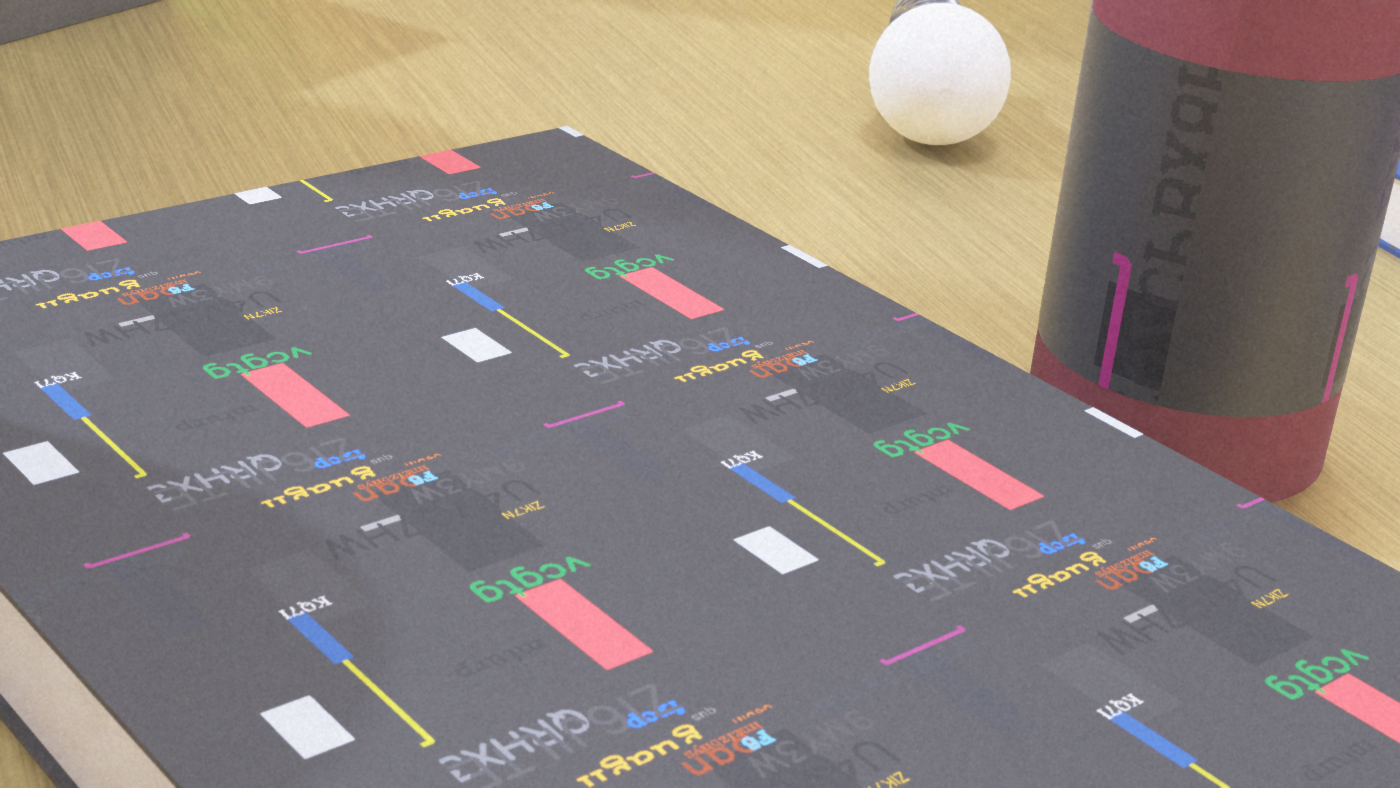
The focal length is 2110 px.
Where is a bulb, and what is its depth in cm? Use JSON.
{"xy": [939, 72], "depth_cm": 41.4}
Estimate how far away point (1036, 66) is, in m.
0.48
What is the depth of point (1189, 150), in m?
0.28
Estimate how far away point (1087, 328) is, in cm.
30.4
